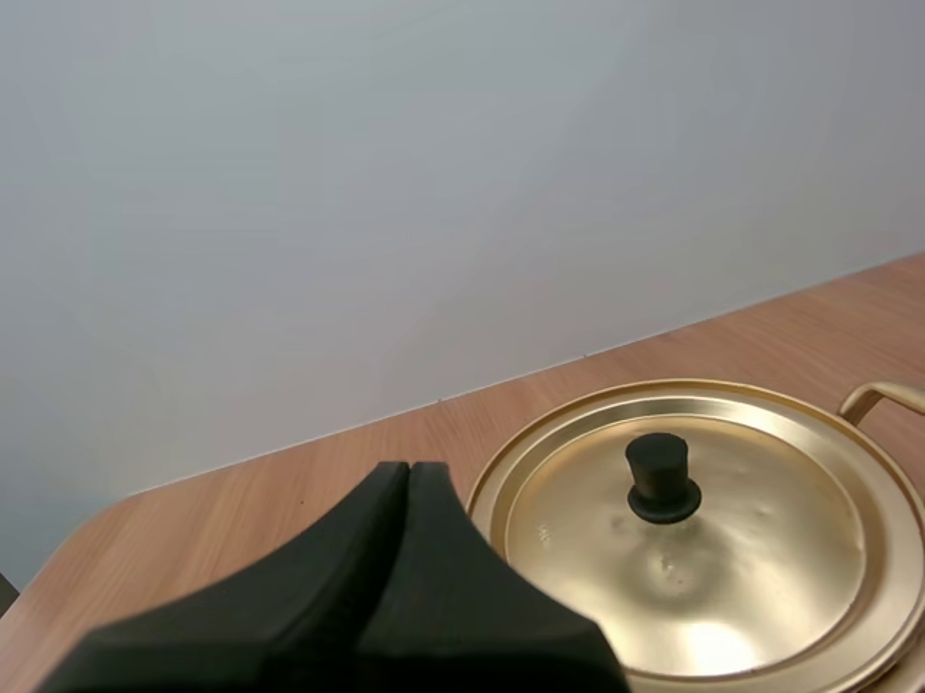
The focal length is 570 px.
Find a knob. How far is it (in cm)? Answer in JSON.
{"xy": [662, 497], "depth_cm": 20.1}
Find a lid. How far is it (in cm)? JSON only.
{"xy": [766, 571], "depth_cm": 17.8}
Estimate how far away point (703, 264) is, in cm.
49.8
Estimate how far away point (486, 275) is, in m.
0.479
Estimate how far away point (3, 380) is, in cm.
46.0
